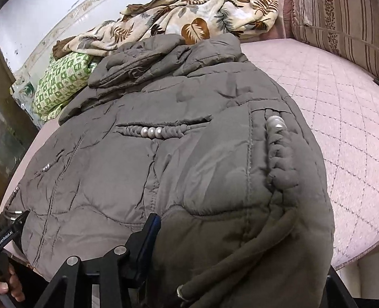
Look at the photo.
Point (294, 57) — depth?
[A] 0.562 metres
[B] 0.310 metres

[B]

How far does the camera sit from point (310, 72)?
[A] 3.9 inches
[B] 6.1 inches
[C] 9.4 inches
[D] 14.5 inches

[C]

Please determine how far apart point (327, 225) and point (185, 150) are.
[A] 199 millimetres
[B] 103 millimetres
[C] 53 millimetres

[B]

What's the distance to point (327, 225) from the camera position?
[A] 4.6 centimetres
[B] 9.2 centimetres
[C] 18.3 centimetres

[A]

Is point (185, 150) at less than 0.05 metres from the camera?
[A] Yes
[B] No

[B]

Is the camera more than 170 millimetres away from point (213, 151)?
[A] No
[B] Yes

[A]

